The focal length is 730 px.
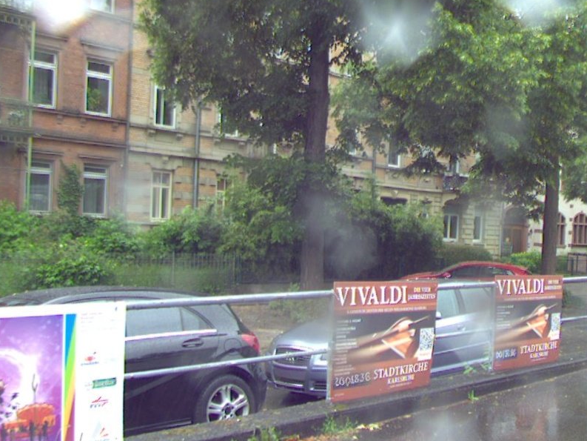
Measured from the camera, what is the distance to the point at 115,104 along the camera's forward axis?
27422 mm

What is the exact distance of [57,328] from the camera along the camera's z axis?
3.96 meters

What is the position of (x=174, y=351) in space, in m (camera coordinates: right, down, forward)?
(-1.06, 1.12, 6.52)

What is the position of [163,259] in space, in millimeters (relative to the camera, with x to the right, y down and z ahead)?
(-3665, 1078, 20783)

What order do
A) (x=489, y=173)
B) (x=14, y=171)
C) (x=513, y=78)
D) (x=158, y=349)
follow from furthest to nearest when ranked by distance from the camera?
(x=14, y=171)
(x=489, y=173)
(x=513, y=78)
(x=158, y=349)

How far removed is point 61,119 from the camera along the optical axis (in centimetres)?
2606

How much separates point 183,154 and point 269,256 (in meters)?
8.09

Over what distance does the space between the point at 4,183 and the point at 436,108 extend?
17142mm

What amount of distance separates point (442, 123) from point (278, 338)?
655 centimetres

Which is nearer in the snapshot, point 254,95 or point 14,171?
point 254,95

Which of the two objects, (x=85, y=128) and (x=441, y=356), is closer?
(x=441, y=356)

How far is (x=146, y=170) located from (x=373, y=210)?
877 centimetres

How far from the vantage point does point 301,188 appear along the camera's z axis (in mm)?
15262

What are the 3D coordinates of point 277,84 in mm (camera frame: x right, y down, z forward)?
(-371, -2963, 16728)

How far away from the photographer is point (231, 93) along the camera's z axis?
19.7 metres

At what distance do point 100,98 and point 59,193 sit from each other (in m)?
3.75

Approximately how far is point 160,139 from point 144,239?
18.9 feet

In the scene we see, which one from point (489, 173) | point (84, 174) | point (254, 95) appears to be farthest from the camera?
point (84, 174)

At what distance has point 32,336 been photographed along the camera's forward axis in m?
3.88

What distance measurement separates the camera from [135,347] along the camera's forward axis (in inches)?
246

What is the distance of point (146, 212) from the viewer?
92.8 feet

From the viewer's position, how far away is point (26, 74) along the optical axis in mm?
25359
